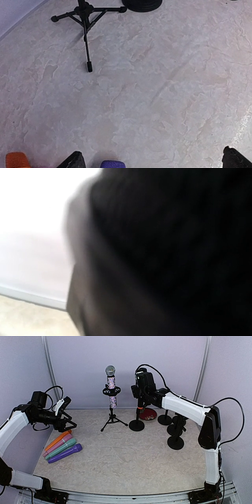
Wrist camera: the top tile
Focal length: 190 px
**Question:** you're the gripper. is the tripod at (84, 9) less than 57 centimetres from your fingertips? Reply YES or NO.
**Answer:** YES

